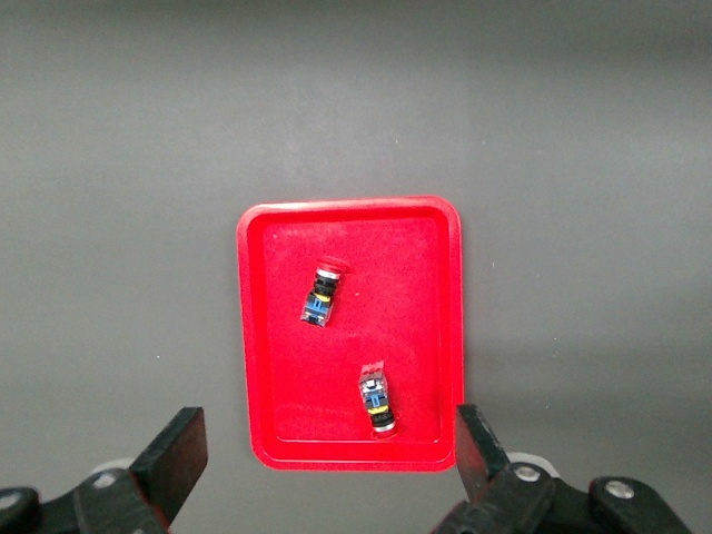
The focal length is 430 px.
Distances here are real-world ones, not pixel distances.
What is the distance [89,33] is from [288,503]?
66.0 centimetres

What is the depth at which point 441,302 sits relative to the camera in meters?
0.525

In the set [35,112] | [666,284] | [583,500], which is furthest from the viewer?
[35,112]

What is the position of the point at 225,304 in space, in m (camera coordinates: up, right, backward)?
(-0.042, -0.173, -0.556)

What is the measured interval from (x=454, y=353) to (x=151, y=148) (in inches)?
17.96

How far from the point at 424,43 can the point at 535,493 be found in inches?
20.36

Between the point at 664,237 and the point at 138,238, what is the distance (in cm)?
64.6

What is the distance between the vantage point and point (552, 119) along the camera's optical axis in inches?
19.59

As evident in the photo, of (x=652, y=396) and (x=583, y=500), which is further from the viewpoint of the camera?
(x=652, y=396)

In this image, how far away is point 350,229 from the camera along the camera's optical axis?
1.739 ft

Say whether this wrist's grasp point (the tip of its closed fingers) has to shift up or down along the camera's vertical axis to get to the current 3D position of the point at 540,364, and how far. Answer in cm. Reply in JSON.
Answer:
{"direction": "down", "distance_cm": 5.1}

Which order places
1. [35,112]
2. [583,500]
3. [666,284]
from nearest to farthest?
[583,500]
[666,284]
[35,112]

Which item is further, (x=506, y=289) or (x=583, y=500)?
(x=506, y=289)

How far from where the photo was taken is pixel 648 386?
514 mm

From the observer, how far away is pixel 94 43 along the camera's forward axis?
542mm

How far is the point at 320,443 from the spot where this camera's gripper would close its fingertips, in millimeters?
426

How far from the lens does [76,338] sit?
0.581 metres

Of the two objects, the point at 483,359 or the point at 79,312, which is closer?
the point at 483,359

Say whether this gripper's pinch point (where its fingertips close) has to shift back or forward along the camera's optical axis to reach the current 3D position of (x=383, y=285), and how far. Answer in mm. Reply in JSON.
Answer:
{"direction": "forward", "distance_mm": 368}

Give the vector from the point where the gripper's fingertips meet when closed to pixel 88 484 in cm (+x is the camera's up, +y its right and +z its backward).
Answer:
(1.1, -5.5, 6.1)

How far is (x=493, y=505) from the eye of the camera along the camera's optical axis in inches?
3.51

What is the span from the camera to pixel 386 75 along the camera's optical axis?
51.1cm

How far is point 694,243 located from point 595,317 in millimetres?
139

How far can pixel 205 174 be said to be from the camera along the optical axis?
54.3cm

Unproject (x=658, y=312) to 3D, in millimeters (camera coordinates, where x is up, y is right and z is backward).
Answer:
(-48, 353, -506)

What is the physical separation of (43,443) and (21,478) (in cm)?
6.4

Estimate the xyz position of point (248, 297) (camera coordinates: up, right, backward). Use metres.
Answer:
(-0.032, -0.135, -0.527)
